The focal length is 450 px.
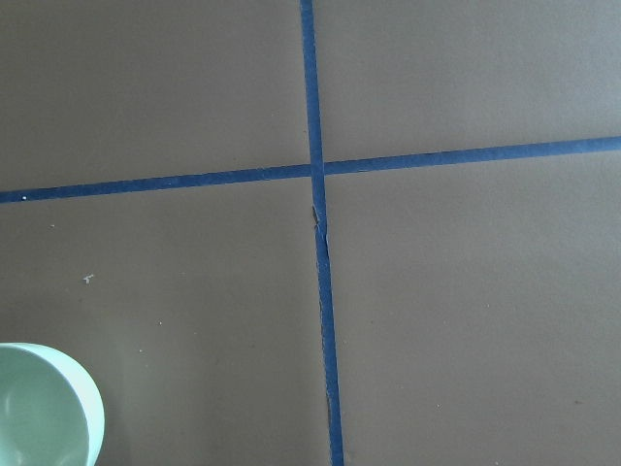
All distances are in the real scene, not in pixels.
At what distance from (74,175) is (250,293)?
18.1cm

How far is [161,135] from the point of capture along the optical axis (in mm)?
372

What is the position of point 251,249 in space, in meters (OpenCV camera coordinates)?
(-0.049, 0.015, 0.365)

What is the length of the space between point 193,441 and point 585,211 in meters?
0.361

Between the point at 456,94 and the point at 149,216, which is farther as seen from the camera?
the point at 149,216

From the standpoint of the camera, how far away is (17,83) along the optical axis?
38.4cm

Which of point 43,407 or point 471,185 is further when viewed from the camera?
point 43,407

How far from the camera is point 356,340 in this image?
357 mm

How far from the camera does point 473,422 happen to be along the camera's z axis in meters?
0.349

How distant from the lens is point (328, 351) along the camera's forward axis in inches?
14.15

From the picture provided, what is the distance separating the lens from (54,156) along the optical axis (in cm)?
38.1

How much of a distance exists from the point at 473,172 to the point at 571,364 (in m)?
0.165

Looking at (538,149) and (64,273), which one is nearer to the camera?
(538,149)

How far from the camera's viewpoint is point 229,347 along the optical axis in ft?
1.204

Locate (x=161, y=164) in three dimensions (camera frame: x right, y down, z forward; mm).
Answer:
(-125, -56, 372)

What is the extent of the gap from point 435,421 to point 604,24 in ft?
1.087

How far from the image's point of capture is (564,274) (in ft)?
1.123

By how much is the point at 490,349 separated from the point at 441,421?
6.9cm

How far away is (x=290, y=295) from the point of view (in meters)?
0.362

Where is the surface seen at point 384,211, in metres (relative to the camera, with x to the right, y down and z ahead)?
(0.058, -0.016, 0.355)

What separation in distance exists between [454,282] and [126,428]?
0.296 metres
